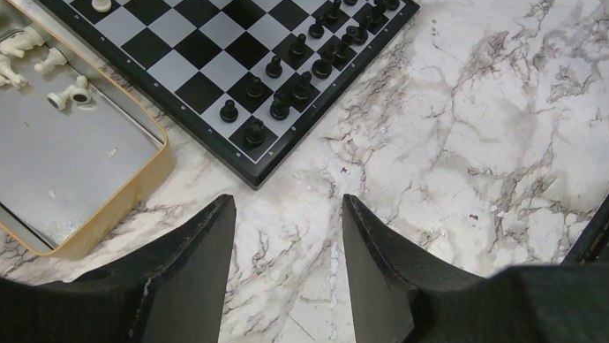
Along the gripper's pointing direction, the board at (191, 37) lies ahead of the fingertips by 232 millimeters.
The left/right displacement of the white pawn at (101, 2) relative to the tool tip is 176 millimeters left.
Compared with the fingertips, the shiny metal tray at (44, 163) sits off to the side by 203 millimeters left.
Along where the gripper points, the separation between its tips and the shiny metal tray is 111 millimeters.
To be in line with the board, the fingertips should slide 98 millimeters left.
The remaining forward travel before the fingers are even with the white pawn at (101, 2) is 245 millimeters.
